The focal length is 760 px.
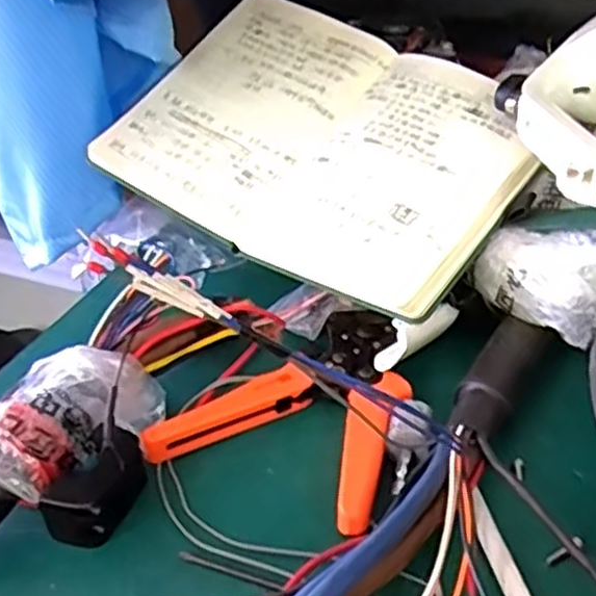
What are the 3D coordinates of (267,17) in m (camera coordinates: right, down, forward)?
(-0.025, -0.229, 0.623)

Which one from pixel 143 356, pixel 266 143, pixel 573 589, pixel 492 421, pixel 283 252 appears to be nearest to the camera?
pixel 573 589

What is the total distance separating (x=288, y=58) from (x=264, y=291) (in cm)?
18.3

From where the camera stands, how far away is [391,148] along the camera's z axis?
52.1 centimetres

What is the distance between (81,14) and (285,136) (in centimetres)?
16.8

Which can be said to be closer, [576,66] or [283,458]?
[283,458]

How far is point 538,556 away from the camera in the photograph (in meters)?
0.364

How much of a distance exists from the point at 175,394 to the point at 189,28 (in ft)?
0.987

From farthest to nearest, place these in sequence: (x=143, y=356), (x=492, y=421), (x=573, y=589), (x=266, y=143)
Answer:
(x=266, y=143) > (x=143, y=356) > (x=492, y=421) > (x=573, y=589)

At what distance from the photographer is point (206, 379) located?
0.474m

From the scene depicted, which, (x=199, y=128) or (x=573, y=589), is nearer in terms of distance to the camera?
(x=573, y=589)

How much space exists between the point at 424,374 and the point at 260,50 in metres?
0.298

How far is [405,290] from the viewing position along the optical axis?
0.444 metres

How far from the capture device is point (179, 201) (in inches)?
21.29

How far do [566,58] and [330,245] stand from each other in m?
0.206

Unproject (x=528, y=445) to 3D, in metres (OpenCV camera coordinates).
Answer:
(0.129, 0.082, 0.428)

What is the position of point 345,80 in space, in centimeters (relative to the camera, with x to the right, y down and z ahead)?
(3.6, -16.5, 58.0)

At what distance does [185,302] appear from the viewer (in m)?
0.299

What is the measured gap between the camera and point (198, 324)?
0.461m

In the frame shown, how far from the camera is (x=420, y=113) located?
538 millimetres

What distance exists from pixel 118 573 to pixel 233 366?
15.7 cm

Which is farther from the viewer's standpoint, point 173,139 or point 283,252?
point 173,139

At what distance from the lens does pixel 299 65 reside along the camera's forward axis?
59.0cm
